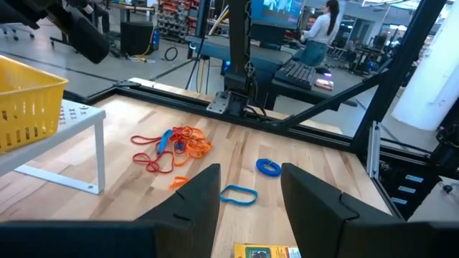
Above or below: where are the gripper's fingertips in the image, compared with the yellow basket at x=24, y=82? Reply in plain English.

The gripper's fingertips appear below the yellow basket at x=24, y=82 in the image.

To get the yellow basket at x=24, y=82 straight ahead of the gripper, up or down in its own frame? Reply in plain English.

Move the gripper up.

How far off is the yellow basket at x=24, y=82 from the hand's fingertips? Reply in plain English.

Around 10.7 in, I'd say.

